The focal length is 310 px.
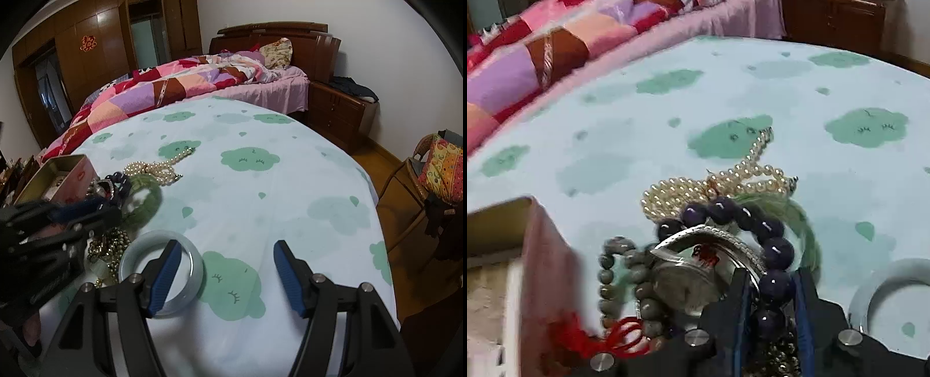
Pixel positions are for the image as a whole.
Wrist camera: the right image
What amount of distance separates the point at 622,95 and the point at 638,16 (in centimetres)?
86.3

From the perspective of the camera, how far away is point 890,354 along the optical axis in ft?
0.193

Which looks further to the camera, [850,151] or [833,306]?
[850,151]

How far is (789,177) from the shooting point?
19.4 cm

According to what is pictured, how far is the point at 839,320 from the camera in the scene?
7.8 centimetres

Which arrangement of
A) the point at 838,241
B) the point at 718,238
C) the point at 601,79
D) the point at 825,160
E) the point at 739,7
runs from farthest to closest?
the point at 739,7
the point at 601,79
the point at 825,160
the point at 838,241
the point at 718,238

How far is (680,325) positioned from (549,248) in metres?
0.085

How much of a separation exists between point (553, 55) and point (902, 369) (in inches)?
37.94

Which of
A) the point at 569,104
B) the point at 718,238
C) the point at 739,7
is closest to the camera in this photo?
the point at 718,238

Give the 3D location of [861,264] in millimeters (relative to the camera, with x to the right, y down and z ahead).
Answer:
(83, 39, 142)

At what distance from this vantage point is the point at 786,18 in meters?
1.354

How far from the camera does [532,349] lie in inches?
4.15

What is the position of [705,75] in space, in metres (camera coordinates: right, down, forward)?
(0.003, -0.114, 0.303)

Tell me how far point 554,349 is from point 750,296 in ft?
0.321

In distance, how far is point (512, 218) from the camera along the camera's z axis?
17.0cm

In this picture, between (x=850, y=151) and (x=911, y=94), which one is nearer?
(x=850, y=151)

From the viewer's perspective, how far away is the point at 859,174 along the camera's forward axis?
183 mm

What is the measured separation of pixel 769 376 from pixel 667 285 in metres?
0.056

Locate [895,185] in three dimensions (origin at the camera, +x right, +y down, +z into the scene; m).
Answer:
(0.124, -0.003, 0.170)

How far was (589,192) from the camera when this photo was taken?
0.221 m

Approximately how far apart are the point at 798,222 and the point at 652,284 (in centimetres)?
8.1

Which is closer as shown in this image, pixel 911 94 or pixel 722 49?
pixel 911 94

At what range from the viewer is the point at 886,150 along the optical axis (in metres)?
0.192
